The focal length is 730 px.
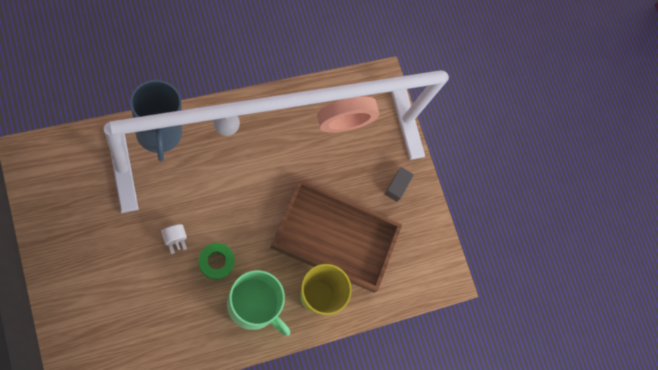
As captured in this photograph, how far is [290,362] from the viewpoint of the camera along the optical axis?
6.567 ft

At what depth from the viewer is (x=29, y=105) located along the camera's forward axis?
2.056 metres

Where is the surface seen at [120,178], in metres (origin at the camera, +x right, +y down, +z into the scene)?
(-0.372, -0.012, 1.295)

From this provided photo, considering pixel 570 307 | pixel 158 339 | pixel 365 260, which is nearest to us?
pixel 158 339

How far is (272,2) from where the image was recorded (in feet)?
7.506

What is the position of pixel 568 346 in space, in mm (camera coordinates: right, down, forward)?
(713, 480, 2167)

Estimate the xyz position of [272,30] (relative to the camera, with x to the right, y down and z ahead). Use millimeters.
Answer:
(-175, -480, 2262)

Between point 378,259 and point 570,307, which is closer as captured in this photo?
point 378,259

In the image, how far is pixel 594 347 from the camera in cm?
218.1

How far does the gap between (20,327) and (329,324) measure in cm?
51.3

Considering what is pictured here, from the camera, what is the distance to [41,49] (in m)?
2.106

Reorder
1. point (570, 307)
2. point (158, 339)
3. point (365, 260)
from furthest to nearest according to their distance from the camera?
1. point (570, 307)
2. point (365, 260)
3. point (158, 339)

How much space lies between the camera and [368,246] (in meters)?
1.357

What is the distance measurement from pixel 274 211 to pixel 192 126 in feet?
0.721

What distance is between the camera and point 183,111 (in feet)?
3.702

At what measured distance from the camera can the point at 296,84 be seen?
1.421 m

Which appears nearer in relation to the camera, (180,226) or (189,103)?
(180,226)

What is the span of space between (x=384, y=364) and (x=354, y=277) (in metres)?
0.819

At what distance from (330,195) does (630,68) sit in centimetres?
158.2

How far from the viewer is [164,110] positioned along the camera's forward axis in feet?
4.117

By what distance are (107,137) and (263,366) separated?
1047 mm

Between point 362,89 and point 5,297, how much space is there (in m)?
0.626
